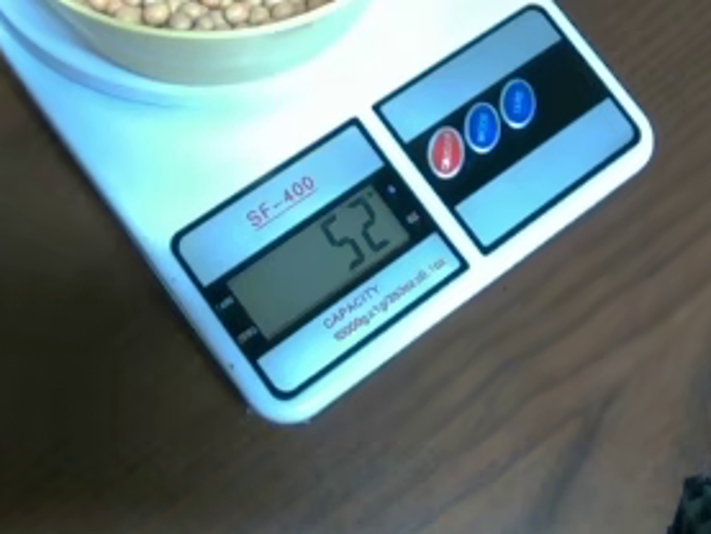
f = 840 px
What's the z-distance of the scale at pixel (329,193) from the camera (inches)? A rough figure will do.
10
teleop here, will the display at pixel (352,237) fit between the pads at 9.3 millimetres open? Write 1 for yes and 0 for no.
0
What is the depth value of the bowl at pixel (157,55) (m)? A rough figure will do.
0.21
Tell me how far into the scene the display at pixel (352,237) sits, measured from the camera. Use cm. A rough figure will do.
24
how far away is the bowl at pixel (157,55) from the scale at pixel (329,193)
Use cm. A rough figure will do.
6
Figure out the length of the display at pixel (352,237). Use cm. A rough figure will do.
5
